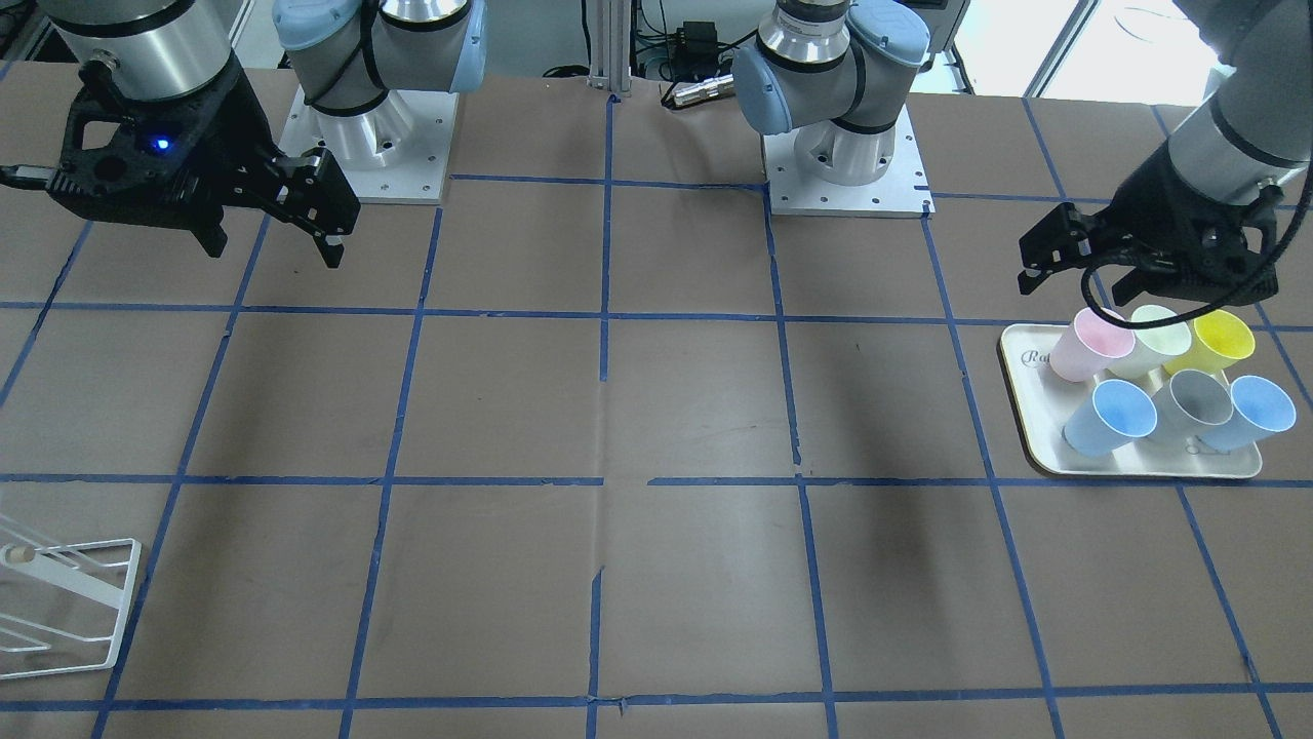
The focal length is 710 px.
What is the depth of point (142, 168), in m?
0.384
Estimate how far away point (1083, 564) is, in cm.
83.3
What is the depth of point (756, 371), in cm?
94.1
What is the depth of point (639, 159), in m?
1.115
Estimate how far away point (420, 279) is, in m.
0.989
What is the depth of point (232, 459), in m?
0.844
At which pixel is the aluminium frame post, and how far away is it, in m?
(608, 21), 1.089 m
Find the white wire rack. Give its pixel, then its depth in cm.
(64, 607), 74.3 cm
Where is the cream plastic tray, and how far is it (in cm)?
(1039, 401), 93.6 cm
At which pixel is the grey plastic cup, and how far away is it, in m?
(1189, 405), 0.884 m
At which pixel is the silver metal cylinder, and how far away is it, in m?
(714, 87), 1.175 m
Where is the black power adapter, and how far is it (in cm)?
(695, 47), 222.4 cm
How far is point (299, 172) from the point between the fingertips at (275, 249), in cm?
11.6
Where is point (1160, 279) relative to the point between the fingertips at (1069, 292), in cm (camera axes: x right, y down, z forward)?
-3.4, 1.1, -16.9
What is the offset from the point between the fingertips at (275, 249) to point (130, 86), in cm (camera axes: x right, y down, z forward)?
1.5, -5.8, -17.3
